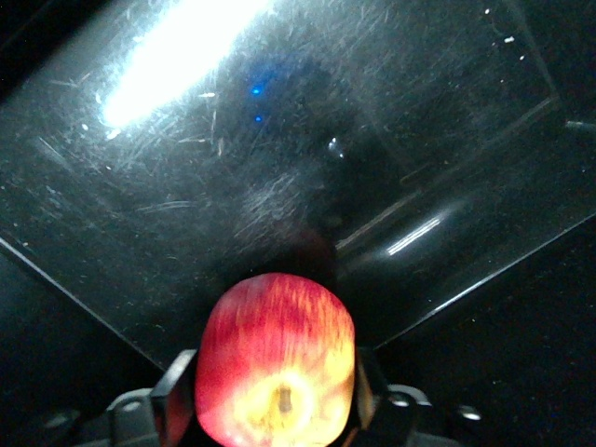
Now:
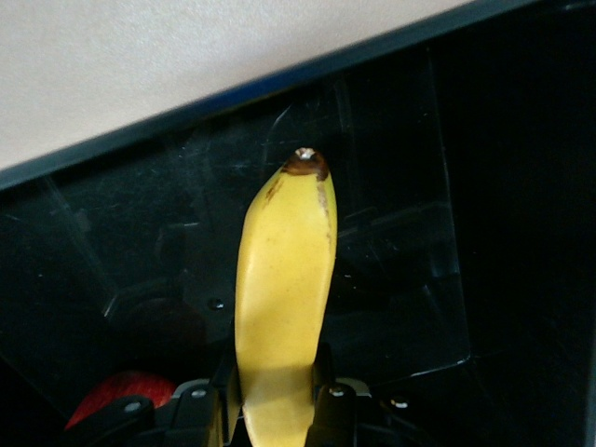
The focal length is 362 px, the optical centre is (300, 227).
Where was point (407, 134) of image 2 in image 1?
out of view
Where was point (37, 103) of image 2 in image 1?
out of view
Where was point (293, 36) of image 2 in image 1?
out of view
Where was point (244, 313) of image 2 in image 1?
moved
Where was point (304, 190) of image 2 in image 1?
out of view
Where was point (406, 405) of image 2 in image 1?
on the gripper
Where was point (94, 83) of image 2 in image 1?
out of view
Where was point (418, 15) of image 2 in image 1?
out of view
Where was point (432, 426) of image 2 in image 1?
on the gripper
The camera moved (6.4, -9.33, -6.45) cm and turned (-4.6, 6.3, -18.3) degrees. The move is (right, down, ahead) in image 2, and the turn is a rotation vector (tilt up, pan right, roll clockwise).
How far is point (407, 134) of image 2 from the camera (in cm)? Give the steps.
In image 1: out of view, so can't triangulate
Estimated depth ≈ 17.7 cm
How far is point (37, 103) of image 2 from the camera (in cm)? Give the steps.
In image 1: out of view, so can't triangulate
Estimated depth ≈ 16.4 cm
